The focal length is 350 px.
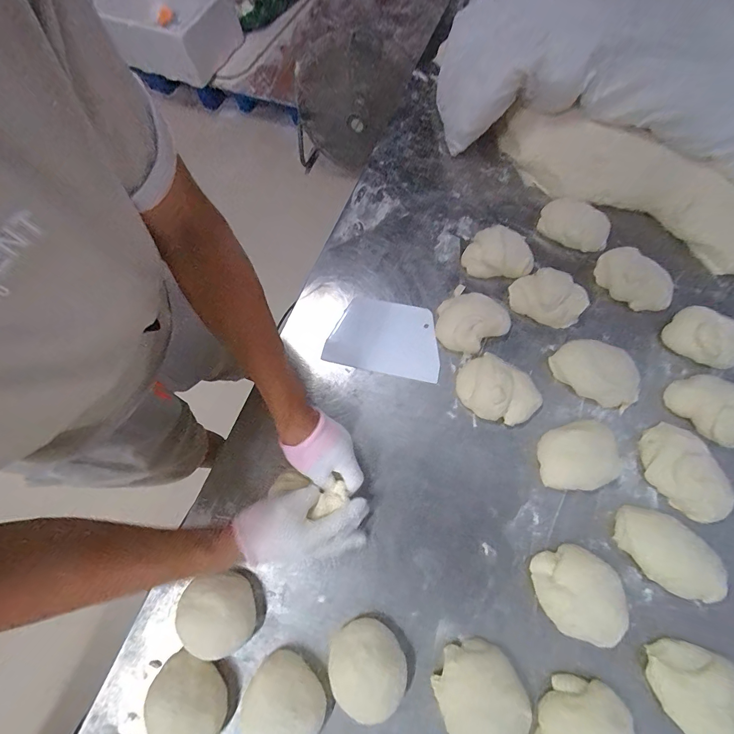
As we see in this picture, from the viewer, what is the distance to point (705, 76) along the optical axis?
1.964 ft

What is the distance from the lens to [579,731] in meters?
0.39

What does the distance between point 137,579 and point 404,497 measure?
12.89 inches

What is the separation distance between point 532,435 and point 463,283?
275 mm

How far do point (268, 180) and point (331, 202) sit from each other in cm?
45.0

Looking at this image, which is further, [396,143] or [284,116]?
[284,116]

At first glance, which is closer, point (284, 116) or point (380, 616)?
point (380, 616)

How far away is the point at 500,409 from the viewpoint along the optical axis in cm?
52.5

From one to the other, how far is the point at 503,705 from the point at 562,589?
147 mm

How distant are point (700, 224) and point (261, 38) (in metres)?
2.45

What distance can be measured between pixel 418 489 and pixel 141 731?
1.477ft

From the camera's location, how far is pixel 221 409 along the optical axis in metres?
1.07

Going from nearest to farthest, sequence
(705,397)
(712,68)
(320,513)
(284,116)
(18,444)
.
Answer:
(18,444)
(320,513)
(705,397)
(712,68)
(284,116)

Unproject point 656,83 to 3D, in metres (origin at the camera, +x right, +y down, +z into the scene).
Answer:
(0.544, -0.533, 0.650)

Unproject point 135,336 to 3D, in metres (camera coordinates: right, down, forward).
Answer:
(-0.234, -0.031, 0.349)

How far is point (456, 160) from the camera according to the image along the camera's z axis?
2.378 ft

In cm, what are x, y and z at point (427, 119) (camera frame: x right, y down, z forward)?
(13.7, -56.0, 78.1)

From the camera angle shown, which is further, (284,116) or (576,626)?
(284,116)

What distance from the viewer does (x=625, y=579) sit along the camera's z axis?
0.46m

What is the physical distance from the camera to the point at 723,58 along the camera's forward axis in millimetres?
564

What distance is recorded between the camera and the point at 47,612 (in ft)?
1.02

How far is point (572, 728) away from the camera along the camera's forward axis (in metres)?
0.40

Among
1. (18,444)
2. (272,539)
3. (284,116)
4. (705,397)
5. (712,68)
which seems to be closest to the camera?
(18,444)
